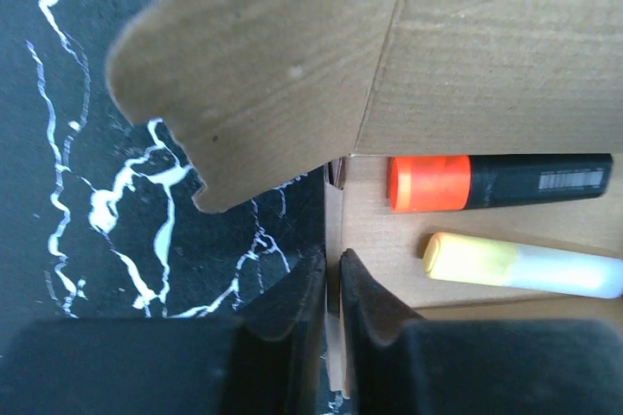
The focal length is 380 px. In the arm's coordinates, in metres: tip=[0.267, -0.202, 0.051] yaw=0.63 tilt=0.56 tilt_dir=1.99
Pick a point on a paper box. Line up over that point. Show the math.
Paper box: pixel (531, 78)
Spot straight below the gripper: (331, 255)
Offset right in the picture ≈ 0.043 m
Offset up in the picture ≈ 0.066 m
Picture right, in the arm's axes = (cos(yaw), sin(yaw)) = (cos(0.63), sin(0.63)) = (0.808, 0.589)
Picture up, in the arm's axes = (-sin(yaw), cos(yaw)) = (-0.589, 0.808)
Move = offset right * picture right + offset up * picture up = 0.043 * (0.808, 0.589) + 0.066 * (-0.589, 0.808) = (-0.004, 0.079) m
Target = tip + move = (0.267, -0.202) + (-0.004, 0.079) = (0.263, -0.123) m
Length of the move = sqrt((-0.004)^2 + 0.079^2) = 0.079 m
Lined up before moving (within 0.02 m)? 0.079 >= 0.02, so no
